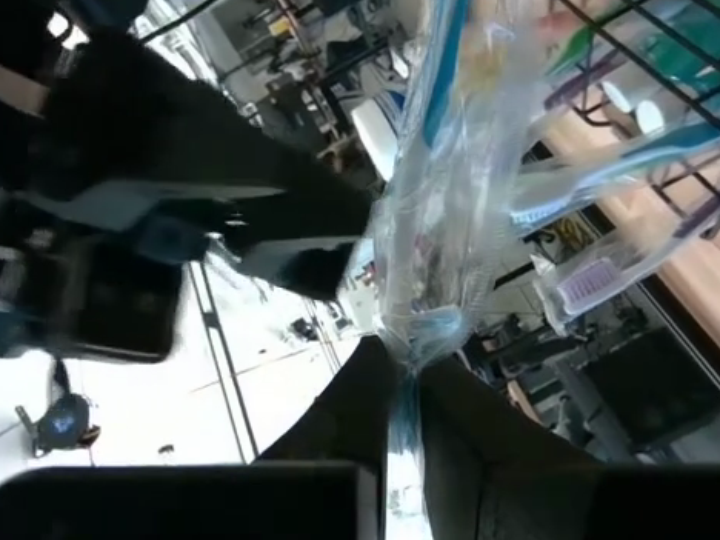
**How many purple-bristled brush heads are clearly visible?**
Just one

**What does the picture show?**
A robot gripper holds an item in clear plastic near a black wire basket of wrapped toothbrushes, with a cluttered workspace behind.

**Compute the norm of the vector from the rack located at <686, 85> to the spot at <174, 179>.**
0.25 m

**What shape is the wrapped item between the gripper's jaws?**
Long and thin

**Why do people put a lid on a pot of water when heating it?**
The lid traps heat, so the water boils faster.

